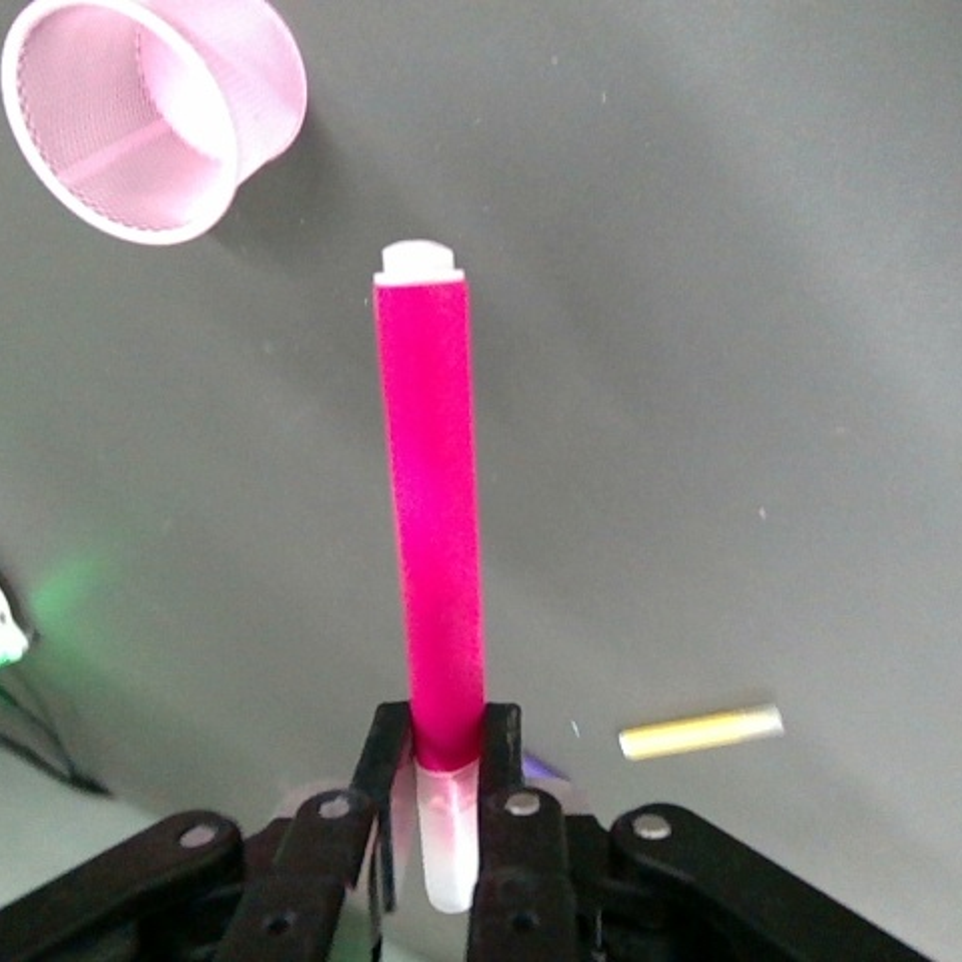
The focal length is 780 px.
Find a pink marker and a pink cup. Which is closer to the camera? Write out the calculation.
Pink marker: pixel (429, 522), depth ≈ 12.9 cm
Pink cup: pixel (153, 111), depth ≈ 37.1 cm
Depths: 12.9 < 37.1
Answer: pink marker
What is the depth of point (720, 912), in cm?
9.3
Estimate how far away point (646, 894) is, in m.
0.105
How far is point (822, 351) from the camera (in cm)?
41.2
